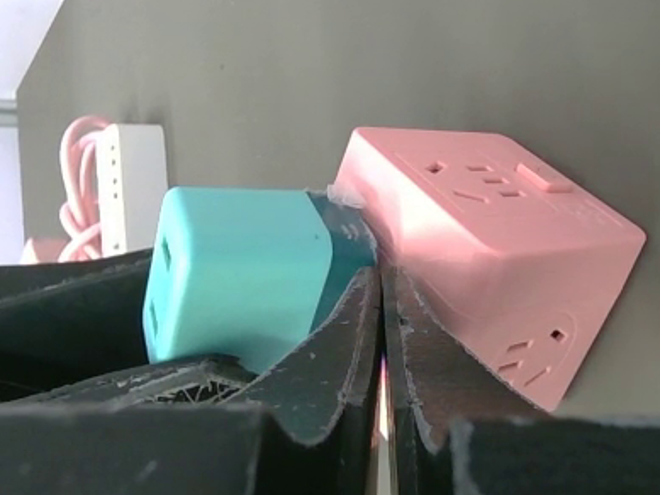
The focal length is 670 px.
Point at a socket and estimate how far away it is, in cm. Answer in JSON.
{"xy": [497, 244], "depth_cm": 14.0}
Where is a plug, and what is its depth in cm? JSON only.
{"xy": [236, 270], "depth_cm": 13.5}
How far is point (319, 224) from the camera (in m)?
0.149
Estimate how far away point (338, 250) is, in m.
0.145
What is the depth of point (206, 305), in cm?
13.7
